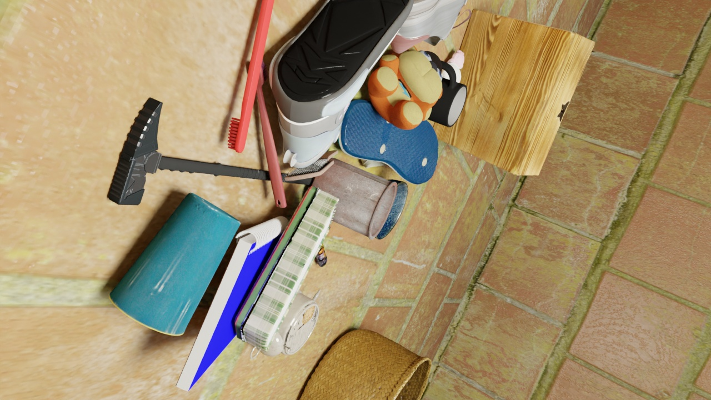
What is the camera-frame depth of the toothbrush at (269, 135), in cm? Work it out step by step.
Edge pixels: (260, 63), (284, 207)
Real size parallel to the image plane ≈ 16.8 cm
Size in the image = √((284 − 260)² + (207 − 63)²) = 146 px
Focal length ≈ 510 px
Depth = focal length × real size ÷ size in the image = 510 × 16.8 ÷ 146 = 58.7 cm
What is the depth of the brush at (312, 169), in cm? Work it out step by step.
Edge pixels: (284, 180), (337, 153)
Real size parallel to the image plane ≈ 8.0 cm
Size in the image = √((337 − 284)² + (180 − 153)²) = 59 px
Depth = focal length × real size ÷ size in the image = 510 × 8.0 ÷ 59 = 69.2 cm
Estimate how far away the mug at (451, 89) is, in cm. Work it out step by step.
Edge pixels: (445, 62), (448, 127)
Real size parallel to the image plane ≈ 11.5 cm
Size in the image = √((448 − 445)² + (127 − 62)²) = 65 px
Depth = focal length × real size ÷ size in the image = 510 × 11.5 ÷ 65 = 90.2 cm
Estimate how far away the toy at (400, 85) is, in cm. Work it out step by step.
Edge pixels: (407, 50), (407, 129)
Real size parallel to the image plane ≈ 12.0 cm
Size in the image = 129 − 50 = 79 px
Depth = focal length × real size ÷ size in the image = 510 × 12.0 ÷ 79 = 77.5 cm
